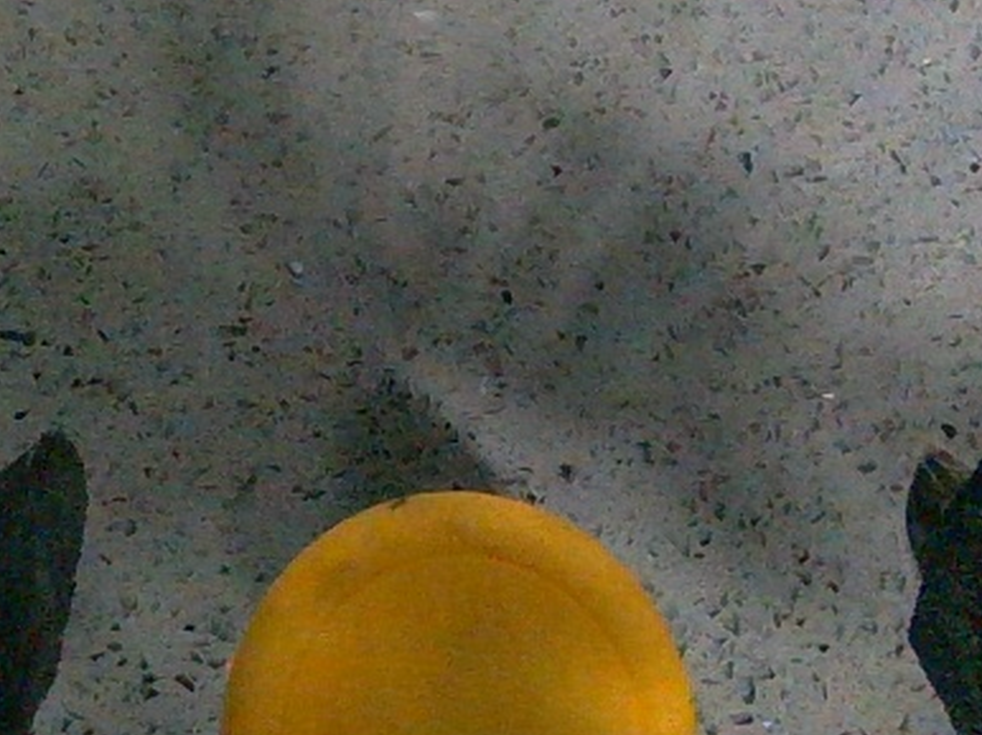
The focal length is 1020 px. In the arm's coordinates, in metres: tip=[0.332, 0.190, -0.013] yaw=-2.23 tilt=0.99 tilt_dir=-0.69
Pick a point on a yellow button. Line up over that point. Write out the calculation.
Yellow button: pixel (461, 682)
Spot straight below the gripper: (433, 566)
Error right in the picture ≈ -0.004 m
Error up in the picture ≈ -0.019 m
Picture right, in the arm's axes = (cos(yaw), sin(yaw)) = (cos(-2.23), sin(-2.23)) = (-0.612, -0.790)
Picture up, in the arm's axes = (-sin(yaw), cos(yaw)) = (0.790, -0.612)
Move = error right × picture right + error up × picture up = -0.004 × (-0.612, -0.790) + (-0.019) × (0.790, -0.612) = (-0.013, 0.015) m
Target = tip + move = (0.332, 0.190) + (-0.013, 0.015) = (0.319, 0.205) m
Length of the move = √((-0.013)² + 0.015²) = 0.01985 m
Lined up before moving (within 0.02 m)? 0.01985 < 0.02, so yes
